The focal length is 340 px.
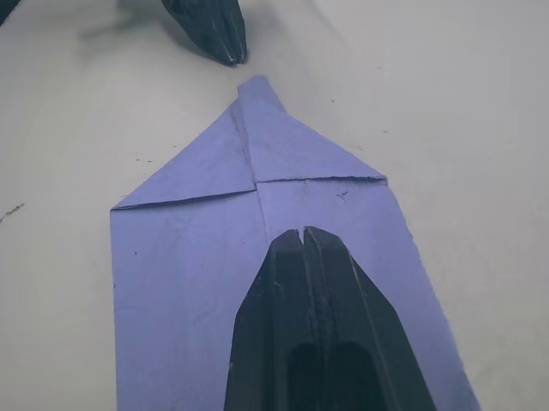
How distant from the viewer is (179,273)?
102 mm

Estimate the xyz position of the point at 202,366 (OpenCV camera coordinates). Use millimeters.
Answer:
(-19, 43, 88)

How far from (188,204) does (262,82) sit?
0.262 ft

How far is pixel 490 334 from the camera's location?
0.332 ft

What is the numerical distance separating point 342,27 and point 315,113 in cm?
7.9

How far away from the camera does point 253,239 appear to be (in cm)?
10.7

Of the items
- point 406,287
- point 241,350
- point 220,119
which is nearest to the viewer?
point 241,350

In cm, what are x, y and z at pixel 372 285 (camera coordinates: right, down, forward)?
(2.0, 1.7, 7.0)

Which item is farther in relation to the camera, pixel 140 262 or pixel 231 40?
pixel 231 40

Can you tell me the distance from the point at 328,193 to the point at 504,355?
72 mm

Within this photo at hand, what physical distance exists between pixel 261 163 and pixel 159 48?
0.107 m

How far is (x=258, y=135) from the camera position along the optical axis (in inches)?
5.15

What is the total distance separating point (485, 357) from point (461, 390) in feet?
0.055

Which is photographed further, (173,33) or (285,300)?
(173,33)

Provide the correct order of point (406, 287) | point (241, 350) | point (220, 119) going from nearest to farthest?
point (241, 350) → point (406, 287) → point (220, 119)

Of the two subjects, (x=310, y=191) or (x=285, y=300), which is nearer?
(x=285, y=300)

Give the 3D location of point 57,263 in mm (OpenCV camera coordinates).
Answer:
(-71, 20, 109)

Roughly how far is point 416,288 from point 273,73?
0.124 metres

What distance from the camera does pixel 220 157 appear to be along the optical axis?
12.6cm

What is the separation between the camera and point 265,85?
0.530 ft

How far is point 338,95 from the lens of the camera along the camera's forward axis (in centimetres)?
15.9

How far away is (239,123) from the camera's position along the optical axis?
13.8 cm

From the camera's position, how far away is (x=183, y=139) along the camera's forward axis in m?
0.140
